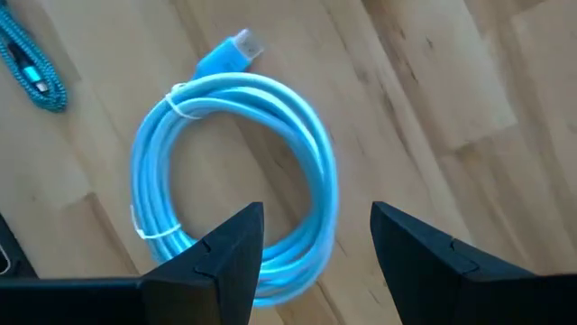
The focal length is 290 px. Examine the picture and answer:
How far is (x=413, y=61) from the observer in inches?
6.36

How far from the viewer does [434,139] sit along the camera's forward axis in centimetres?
16.7

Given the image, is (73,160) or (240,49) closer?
(240,49)

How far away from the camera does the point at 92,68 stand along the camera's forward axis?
208 mm

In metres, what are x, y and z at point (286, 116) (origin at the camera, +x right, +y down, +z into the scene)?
(-0.004, -0.025, 0.156)

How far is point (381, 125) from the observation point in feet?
0.562

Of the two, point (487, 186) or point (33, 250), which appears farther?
point (33, 250)

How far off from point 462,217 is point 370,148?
6.7cm

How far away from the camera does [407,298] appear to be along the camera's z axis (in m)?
0.080

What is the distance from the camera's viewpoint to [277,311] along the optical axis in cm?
21.0

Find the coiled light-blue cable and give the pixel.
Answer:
(236, 176)

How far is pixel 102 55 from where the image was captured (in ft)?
0.671

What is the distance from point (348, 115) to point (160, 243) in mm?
148

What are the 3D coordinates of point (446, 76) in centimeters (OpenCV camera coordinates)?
(8.4, -4.7, 15.9)

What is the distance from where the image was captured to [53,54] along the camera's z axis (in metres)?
0.213

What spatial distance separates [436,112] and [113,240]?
0.830 feet

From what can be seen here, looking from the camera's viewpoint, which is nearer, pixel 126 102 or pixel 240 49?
pixel 240 49

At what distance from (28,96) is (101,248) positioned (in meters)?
0.133
